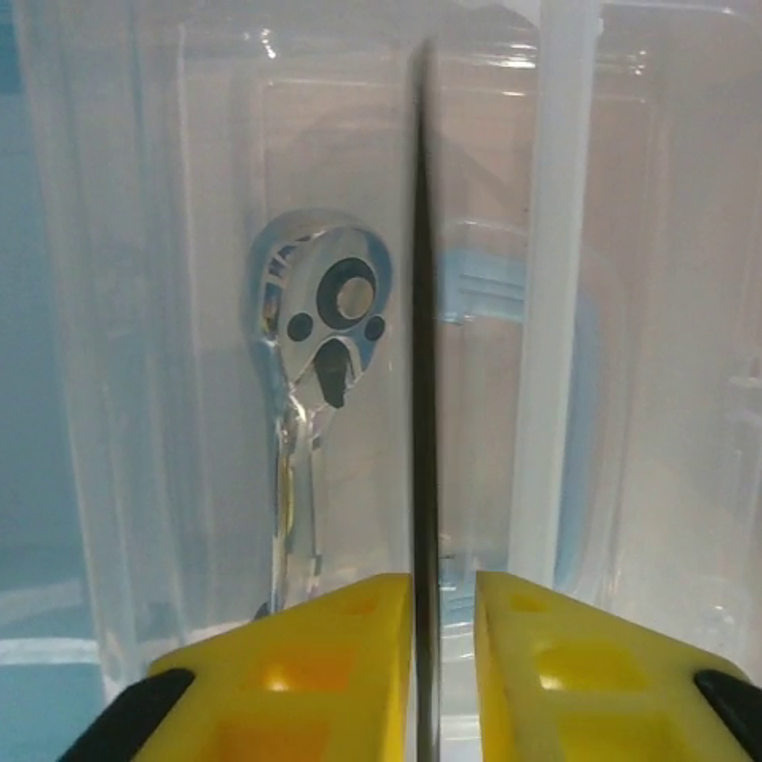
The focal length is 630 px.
Input: Is the chrome ratchet at (318, 343) within the 7.1 centimeters mark from the gripper's fingertips when measured in a straight line?
Output: yes
Input: Would getting the chrome ratchet at (318, 343) to the thin dark tool shaft at (424, 318) involve moving it closer to the camera or farther from the camera?
Output: farther
Input: Is the thin dark tool shaft at (424, 318) more than 2 centimeters off-axis relative to the gripper?
Output: no
